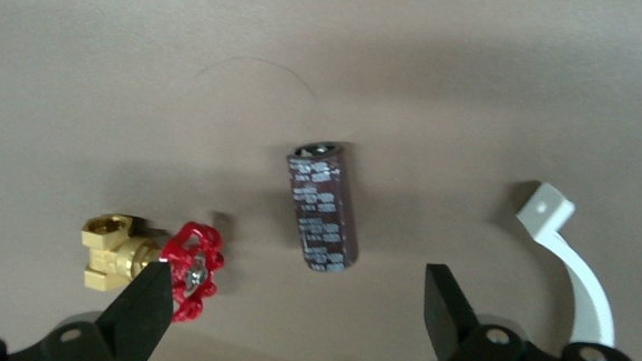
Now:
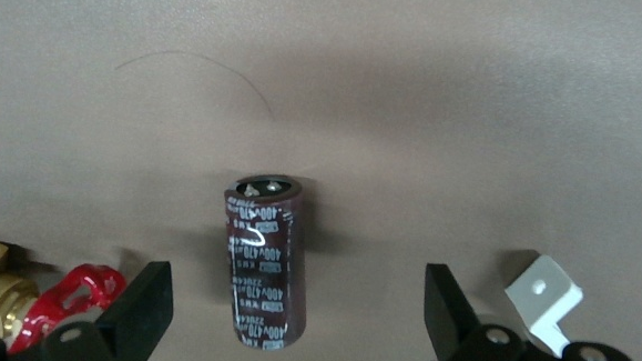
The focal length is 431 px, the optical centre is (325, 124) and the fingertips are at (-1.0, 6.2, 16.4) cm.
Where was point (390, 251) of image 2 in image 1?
[419, 192]
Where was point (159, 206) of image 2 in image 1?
[238, 175]
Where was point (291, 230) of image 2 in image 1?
[339, 178]
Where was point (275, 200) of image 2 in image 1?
[324, 156]
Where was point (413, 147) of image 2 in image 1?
[426, 108]
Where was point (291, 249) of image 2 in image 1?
[341, 193]
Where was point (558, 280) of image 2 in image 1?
[556, 200]
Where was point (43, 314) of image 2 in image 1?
[172, 254]
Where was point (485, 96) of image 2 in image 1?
[479, 61]
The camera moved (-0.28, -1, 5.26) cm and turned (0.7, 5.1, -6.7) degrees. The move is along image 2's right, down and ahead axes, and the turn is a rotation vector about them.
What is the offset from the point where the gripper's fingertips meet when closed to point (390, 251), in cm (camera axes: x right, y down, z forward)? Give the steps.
Same point in image 1: (419, 192)
Lens distortion: small
Corrected for the turn = (419, 192) rotated by (-0.7, -5.1, 6.7) degrees = (371, 205)
Shift in y = 205 - 251 = -46 px
Pixels from centre = 205 - 124 = 81 px
Depth = (focal length · move down - pixels from centre · move ahead) / shift = (431 · (-1) - 81 · 5.26) / (-46) = (-431 - 426.06) / (-46) = -857.06 / (-46) = 18.6 cm
Right of the camera = (x - centre x) · depth / focal length = (390 - 325) · 18.6 / 431 = 2.8 cm
Down from the camera = (y - centre y) · depth / focal length = (251 - 124) · 18.6 / 431 = 5.5 cm
From the fingertips = (right, down, depth) - fingertips = (2.8, 5.5, 18.6) - (-1.0, 6.2, 16.4) = (3.8, -0.7, 2.2) cm
Would closing now pinch that exact spot? no
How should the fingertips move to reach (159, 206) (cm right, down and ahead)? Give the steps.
Same point in image 1: (238, 175)
Lens distortion: small
Corrected for the turn = (238, 175) rotated by (-0.7, -5.1, 6.7) degrees = (191, 169)
Shift in y = 169 - 206 = -37 px
Pixels from centre = 169 - 124 = 45 px
Depth = (focal length · move down - pixels from centre · move ahead) / shift = (431 · (-1) - 45 · 5.26) / (-37) = (-431 - 236.7) / (-37) = -667.7 / (-37) = 18.0 cm
Right of the camera = (x - centre x) · depth / focal length = (159 - 325) · 18.0 / 431 = -6.9 cm
Down from the camera = (y - centre y) · depth / focal length = (206 - 124) · 18.0 / 431 = 3.4 cm
From the fingertips = (right, down, depth) - fingertips = (-6.9, 3.4, 18.0) - (-1.0, 6.2, 16.4) = (-5.9, -2.8, 1.6) cm
Would closing now pinch that exact spot? no
